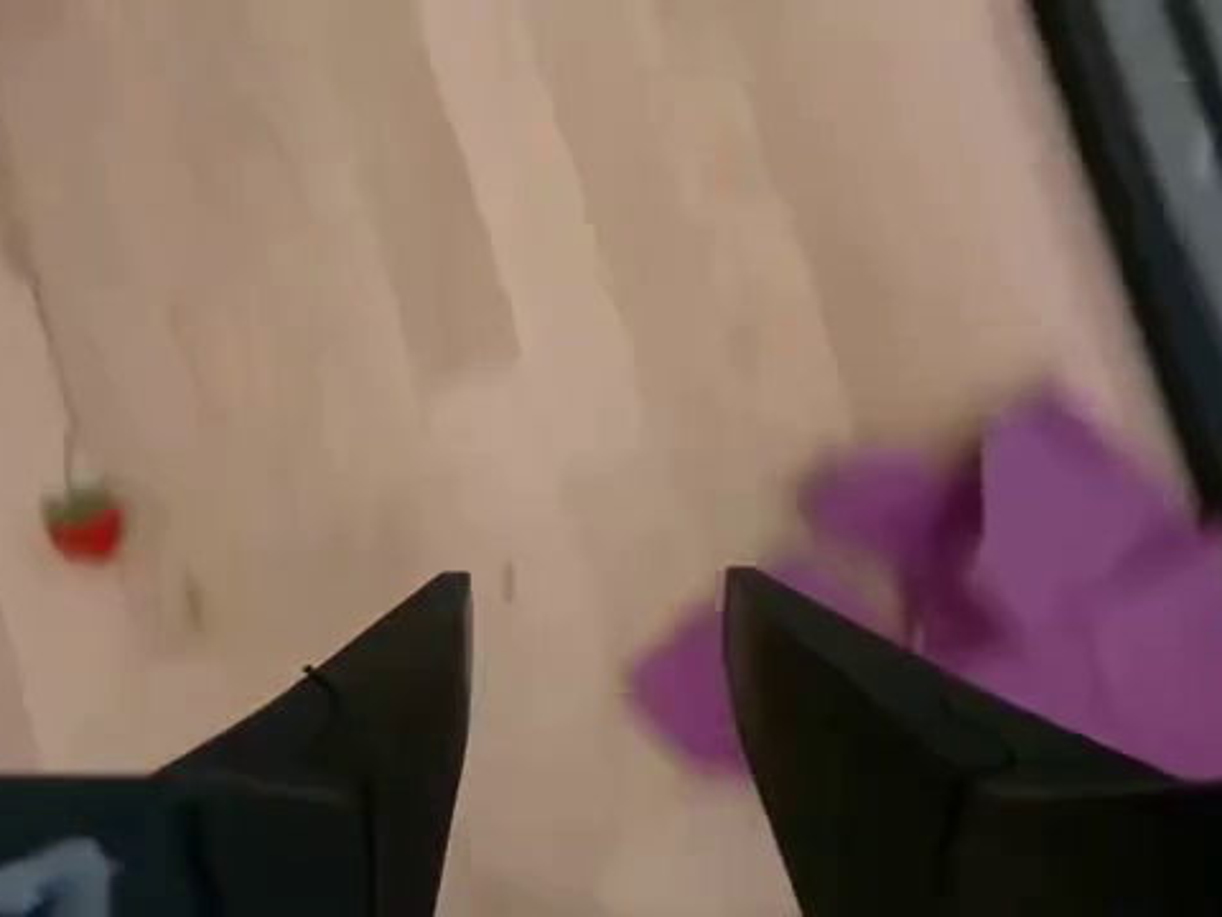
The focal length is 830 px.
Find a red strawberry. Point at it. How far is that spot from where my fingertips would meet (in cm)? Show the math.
Where the fingertips would meet: pixel (596, 603), depth ≈ 10.9 cm
Red strawberry: pixel (80, 510), depth ≈ 33.0 cm
Ahead = object depth − fingertip depth = 33.0 − 10.9 = 22.1 cm
Right of the fingertips ≈ -18.6 cm
Down from the fingertips ≈ 0.1 cm
Straight-line distance = √(ahead² + right² + down²) = √(22.1² + (-18.6)² + 0.1²) = 28.9 cm
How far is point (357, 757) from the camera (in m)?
0.060
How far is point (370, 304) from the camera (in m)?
0.361
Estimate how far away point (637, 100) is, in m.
0.386
